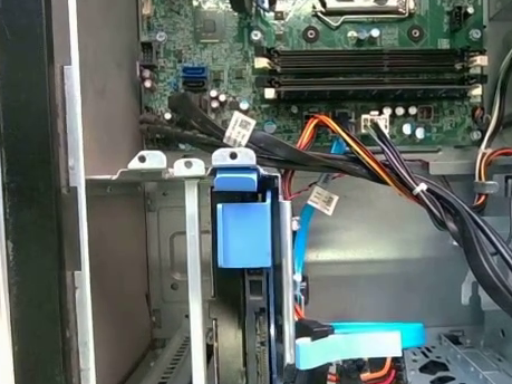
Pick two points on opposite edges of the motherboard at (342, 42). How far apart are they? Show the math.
Real size ≈ 24.3 cm
Opposite edges: (141, 42), (483, 42)
Size in pixels = 483 − 141 = 342 px
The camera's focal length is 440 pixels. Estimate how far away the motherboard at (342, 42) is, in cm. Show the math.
Depth = focal length × real size ÷ size in pixels = 440 × 24.3 ÷ 342 = 31.3 cm
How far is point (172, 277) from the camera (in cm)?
33.1
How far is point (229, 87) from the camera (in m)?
0.311
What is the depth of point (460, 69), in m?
0.310
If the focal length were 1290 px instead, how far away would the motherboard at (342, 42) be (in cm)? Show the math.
Depth = focal length × real size ÷ size in pixels = 1290 × 24.3 ÷ 342 = 91.7 cm
